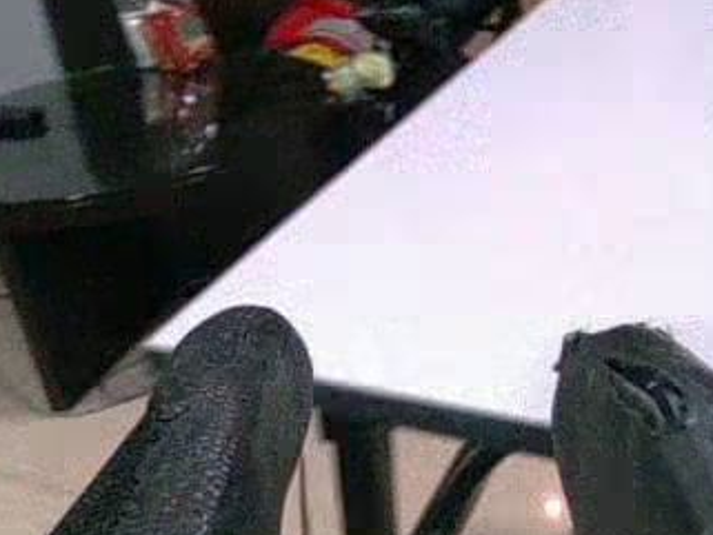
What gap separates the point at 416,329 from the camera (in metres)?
0.394

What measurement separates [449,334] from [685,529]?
32.2 cm

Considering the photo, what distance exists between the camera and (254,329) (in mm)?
90

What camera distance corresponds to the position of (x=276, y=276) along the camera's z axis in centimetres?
45.3

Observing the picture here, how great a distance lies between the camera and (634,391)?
0.255 feet

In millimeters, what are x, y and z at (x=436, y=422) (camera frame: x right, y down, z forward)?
(31, 60, 350)

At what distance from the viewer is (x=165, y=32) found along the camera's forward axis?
5.235 feet

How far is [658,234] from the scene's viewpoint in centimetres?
42.6

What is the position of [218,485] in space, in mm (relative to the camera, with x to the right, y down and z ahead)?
(-10, 15, 64)

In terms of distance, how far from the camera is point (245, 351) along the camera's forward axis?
8.3 centimetres

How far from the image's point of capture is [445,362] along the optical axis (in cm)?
36.9

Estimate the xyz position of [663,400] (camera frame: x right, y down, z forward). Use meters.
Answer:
(0.026, 0.011, 0.075)

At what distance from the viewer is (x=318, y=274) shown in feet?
1.478
